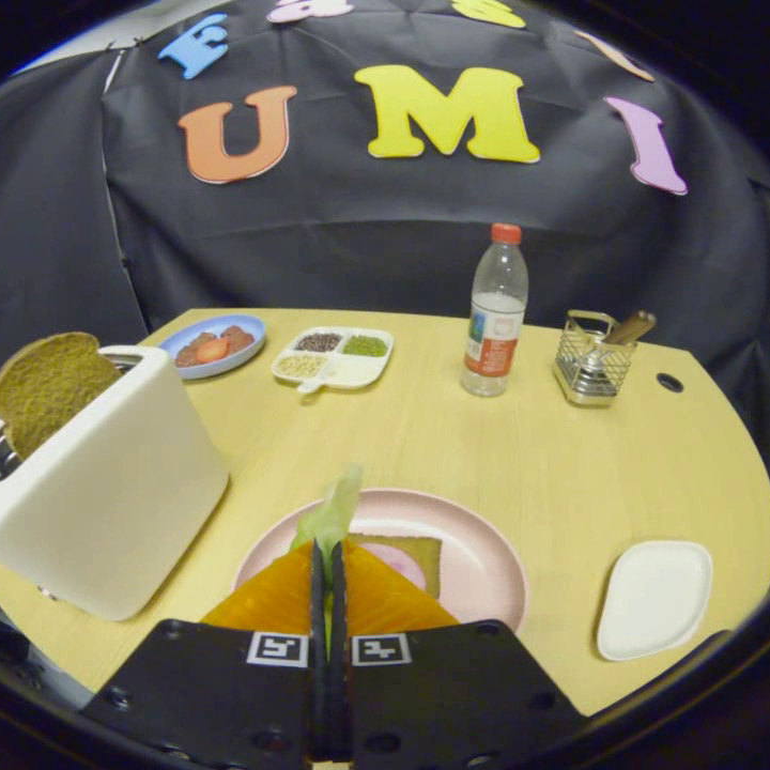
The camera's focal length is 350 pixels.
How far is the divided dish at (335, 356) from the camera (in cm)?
50.5
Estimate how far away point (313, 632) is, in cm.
7.1
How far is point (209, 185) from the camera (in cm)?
64.2
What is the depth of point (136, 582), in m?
0.19
